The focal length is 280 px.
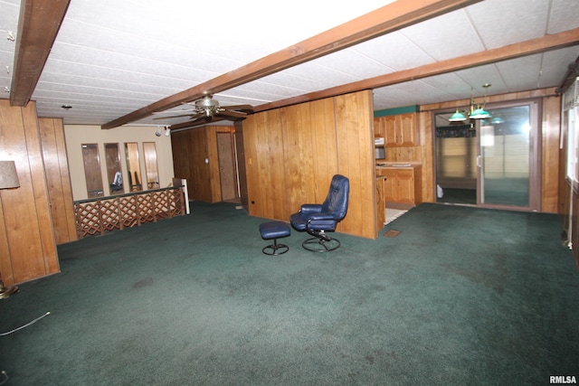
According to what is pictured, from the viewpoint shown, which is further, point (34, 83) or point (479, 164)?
point (479, 164)

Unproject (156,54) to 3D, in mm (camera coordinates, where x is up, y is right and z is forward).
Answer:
(1230, -1186, 2512)

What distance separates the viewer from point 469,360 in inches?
74.8

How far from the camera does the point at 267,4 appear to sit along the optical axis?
177 cm

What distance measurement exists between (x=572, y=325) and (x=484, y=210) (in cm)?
422

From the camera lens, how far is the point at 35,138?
3.72 metres

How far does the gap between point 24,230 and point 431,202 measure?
25.2 feet

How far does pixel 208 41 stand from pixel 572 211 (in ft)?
15.3

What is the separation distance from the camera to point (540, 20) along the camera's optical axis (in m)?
2.27

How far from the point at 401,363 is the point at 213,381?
125cm

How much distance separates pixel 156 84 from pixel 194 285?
2.46 m

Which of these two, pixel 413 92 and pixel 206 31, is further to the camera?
pixel 413 92

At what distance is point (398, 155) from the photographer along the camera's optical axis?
24.3 feet

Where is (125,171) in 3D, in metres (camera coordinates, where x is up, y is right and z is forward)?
(0.55, -4.12, 7.09)

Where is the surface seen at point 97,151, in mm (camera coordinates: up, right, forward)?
(1002, -4630, 6805)

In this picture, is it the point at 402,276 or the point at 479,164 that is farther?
the point at 479,164

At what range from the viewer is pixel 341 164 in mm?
4730

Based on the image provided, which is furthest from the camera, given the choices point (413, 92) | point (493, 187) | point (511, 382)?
point (493, 187)

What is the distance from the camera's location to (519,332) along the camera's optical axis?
2137 millimetres

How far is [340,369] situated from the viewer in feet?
6.21

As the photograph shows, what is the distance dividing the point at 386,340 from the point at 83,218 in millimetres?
6043

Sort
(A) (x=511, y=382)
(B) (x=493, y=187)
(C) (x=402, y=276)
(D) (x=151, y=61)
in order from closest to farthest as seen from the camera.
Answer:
(A) (x=511, y=382) → (D) (x=151, y=61) → (C) (x=402, y=276) → (B) (x=493, y=187)

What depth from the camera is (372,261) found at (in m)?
3.61
